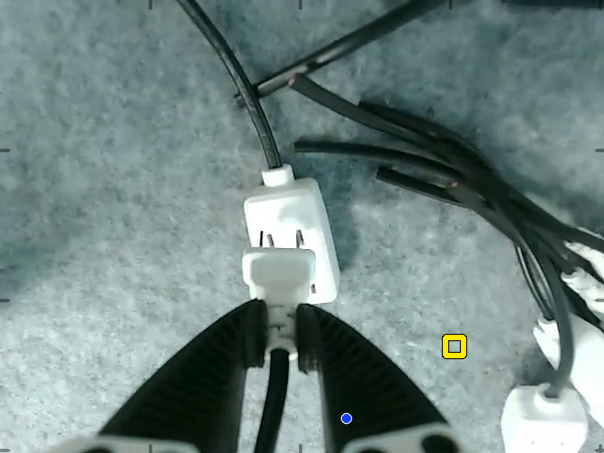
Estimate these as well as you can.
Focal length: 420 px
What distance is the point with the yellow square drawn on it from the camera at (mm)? ~203 millimetres.
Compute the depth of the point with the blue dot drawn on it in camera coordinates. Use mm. ~84 millimetres.
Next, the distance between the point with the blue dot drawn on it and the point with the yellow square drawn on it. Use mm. ~135 millimetres.
